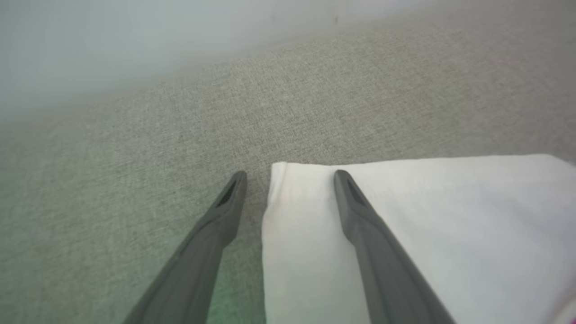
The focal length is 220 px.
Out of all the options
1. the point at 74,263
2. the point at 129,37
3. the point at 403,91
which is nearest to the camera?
the point at 74,263

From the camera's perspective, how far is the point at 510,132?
11.6 centimetres

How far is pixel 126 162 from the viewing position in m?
0.109

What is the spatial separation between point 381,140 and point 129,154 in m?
0.130

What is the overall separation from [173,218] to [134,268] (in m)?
0.024

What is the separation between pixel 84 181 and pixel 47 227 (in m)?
0.025

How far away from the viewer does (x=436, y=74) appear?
0.138 metres

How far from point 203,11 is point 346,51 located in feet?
0.535

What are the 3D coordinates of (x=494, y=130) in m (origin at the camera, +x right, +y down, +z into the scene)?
(0.115, -0.014, 0.116)

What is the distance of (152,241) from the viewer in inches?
3.61

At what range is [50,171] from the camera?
0.359 ft

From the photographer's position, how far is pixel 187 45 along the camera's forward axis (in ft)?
0.801

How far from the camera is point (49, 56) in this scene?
20.4 cm

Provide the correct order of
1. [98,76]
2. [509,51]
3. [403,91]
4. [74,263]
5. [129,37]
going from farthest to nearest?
[98,76], [129,37], [509,51], [403,91], [74,263]

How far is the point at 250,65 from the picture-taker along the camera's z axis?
14.3 centimetres

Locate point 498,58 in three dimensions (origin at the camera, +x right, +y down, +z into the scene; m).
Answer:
(0.149, -0.069, 0.146)

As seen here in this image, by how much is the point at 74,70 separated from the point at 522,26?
0.426 metres

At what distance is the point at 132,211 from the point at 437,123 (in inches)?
6.30

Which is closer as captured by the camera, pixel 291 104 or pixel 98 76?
pixel 291 104

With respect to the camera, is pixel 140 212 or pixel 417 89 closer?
pixel 140 212

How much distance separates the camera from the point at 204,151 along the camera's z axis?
110mm

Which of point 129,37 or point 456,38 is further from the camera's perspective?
point 129,37

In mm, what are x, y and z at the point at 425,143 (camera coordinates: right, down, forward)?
(73, -7, 113)
